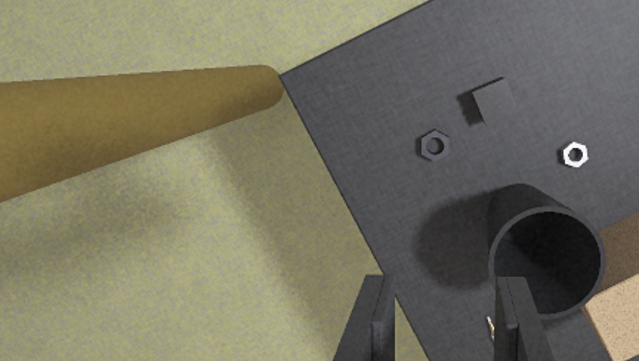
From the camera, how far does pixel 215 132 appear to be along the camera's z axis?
1229 millimetres

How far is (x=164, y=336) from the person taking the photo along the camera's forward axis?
4.432ft

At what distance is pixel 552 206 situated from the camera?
11.60 inches

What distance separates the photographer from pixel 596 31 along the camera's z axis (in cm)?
35.8

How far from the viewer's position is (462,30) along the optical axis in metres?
0.375

